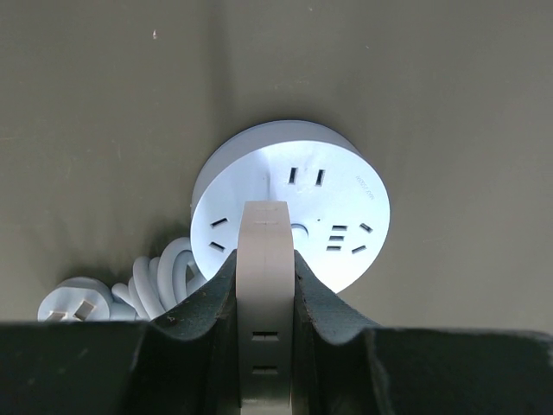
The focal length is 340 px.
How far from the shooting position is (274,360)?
102mm

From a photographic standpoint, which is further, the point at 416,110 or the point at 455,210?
the point at 455,210

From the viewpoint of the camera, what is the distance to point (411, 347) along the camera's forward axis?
0.033m

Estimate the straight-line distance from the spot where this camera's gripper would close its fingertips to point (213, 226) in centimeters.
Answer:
3.1

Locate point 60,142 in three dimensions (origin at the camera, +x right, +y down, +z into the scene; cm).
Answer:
(-10.2, -3.2, 15.8)

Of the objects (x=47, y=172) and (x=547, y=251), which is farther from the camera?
(x=547, y=251)

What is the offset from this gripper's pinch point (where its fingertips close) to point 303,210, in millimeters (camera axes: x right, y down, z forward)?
(17, -20, 13)

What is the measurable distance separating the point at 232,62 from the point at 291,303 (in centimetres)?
10.9

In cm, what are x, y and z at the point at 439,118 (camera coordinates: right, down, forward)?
(8.7, -4.9, 17.9)

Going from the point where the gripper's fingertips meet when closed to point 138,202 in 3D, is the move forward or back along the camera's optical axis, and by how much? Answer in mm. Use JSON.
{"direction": "forward", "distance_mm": 31}

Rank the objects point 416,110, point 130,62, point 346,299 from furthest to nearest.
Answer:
point 346,299
point 416,110
point 130,62

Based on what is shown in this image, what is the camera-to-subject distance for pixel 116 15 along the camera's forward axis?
0.443 ft

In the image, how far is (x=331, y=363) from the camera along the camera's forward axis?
49 millimetres

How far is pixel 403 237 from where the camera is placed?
22.0 centimetres

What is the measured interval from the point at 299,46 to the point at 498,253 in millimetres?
205

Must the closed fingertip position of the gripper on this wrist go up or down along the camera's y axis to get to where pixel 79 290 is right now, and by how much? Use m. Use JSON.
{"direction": "down", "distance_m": 0.025}

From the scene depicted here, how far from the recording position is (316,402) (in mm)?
66

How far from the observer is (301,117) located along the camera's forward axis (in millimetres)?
168

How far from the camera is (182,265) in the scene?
0.617ft

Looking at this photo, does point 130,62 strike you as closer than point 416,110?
Yes

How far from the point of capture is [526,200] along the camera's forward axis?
0.219 m

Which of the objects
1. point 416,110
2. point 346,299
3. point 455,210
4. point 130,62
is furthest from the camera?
point 346,299

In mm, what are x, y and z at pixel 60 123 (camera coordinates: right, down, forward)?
(-98, -40, 153)

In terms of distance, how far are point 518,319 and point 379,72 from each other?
264 millimetres

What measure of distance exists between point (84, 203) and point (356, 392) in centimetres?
17.5

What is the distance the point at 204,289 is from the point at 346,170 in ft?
0.288

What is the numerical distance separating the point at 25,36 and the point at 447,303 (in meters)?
0.304
